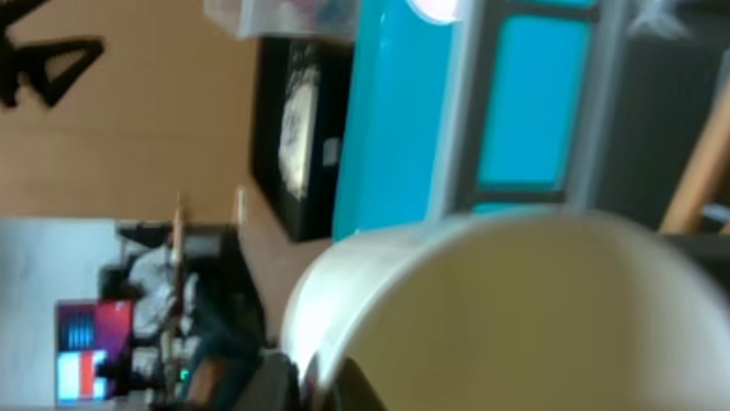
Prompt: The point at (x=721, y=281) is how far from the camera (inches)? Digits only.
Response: 5.4

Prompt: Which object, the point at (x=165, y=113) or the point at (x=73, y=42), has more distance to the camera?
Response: point at (x=165, y=113)

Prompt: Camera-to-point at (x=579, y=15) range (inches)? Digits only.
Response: 6.6

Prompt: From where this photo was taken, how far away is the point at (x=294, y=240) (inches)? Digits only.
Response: 22.0

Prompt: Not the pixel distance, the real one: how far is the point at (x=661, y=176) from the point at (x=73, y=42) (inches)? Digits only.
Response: 20.3

